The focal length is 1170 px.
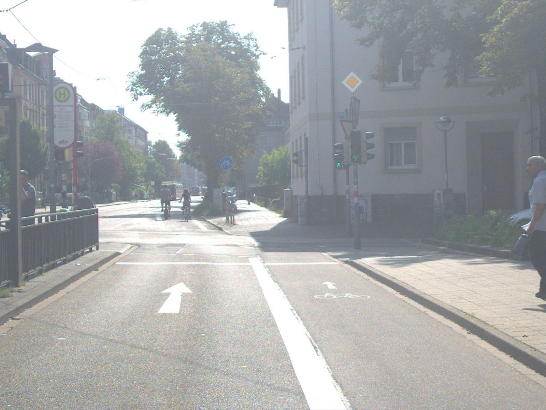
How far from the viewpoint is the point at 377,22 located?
3831 cm

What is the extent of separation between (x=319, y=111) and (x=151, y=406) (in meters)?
35.8

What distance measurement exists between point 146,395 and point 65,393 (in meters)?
0.66

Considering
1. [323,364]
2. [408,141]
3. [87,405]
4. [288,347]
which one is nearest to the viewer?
[87,405]

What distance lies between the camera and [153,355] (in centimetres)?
1075

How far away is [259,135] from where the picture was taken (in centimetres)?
7950

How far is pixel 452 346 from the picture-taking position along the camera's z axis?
11411 millimetres

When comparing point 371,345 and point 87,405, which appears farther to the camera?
point 371,345

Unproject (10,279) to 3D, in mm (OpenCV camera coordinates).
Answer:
(-3528, 990, 15739)

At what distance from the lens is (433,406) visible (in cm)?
833

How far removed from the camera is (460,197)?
1553 inches

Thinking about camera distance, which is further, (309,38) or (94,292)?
(309,38)

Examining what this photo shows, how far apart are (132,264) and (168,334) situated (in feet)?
39.6

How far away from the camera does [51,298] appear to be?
52.1ft

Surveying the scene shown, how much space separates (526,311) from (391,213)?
1156 inches

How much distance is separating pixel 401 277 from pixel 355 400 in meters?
10.8

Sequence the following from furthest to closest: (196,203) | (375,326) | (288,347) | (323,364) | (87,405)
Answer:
(196,203), (375,326), (288,347), (323,364), (87,405)

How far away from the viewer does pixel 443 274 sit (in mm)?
19120

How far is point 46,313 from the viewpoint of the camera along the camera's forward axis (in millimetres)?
14601

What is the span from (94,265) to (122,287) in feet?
13.2

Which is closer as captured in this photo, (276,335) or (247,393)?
(247,393)

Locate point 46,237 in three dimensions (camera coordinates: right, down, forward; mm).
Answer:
(-3607, 521, 18685)

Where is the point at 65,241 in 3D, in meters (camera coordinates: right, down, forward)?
(-3.70, 0.64, 20.93)
